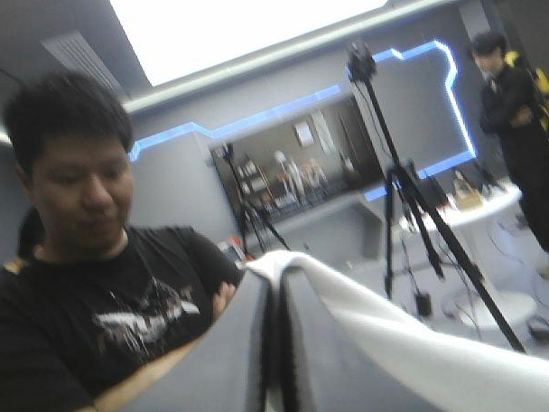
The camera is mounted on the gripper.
Operator: Guess how far the point at [432, 37] is from the lens. Use millimeters.
Robot: 3741 mm.
Operator: From the camera, how far is the point at [329, 403]? Use millimeters.
Robot: 63 mm.
Operator: For this image, determine the depth of the point at [309, 321]. Use millimeters.
Robot: 89 mm.
Operator: How far does the point at [116, 191] lie from the point of view of this shot? Use millimeters.
Robot: 584 mm.
Operator: Which object has the greater depth, the point at [285, 351] or the point at [449, 79]?
Robot: The point at [449, 79].
Operator: What's the depth of the point at [319, 35] in this frame? Use millimeters.
Robot: 3551 mm.
